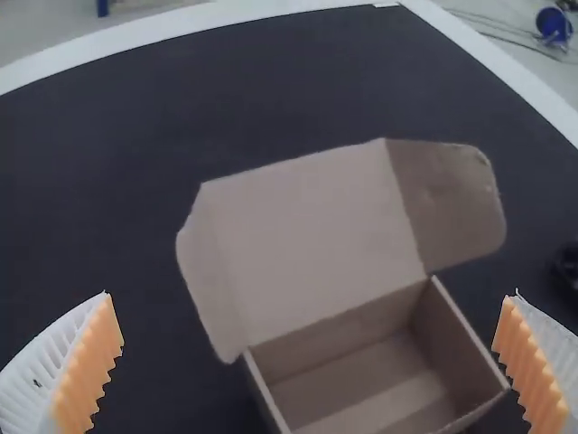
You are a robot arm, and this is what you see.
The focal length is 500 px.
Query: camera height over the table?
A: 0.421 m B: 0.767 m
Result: A
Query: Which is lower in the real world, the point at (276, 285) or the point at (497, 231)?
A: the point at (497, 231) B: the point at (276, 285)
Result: B
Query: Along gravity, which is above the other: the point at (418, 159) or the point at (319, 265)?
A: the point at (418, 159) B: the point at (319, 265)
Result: A
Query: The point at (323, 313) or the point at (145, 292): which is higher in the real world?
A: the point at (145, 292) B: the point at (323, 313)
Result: B
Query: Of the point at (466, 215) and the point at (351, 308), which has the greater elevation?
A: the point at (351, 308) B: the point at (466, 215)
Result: B
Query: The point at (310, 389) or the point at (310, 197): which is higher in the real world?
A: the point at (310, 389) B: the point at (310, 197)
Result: B
